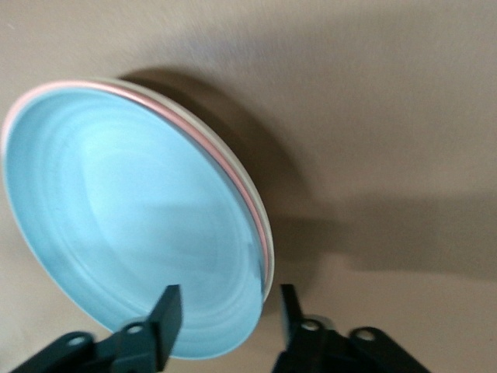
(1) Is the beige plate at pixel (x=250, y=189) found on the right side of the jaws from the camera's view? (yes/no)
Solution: yes
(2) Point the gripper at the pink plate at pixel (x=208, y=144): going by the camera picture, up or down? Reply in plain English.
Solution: Nudge it up.
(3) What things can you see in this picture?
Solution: Stacked plates, gripper fingers, a beige surface
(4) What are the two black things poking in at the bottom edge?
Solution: They are the fingers of the gripper.
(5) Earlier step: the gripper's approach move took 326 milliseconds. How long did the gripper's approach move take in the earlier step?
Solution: The approach move took 326 milliseconds.
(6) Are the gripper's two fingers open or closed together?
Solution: The gripper's fingers are open, with a gap between them.
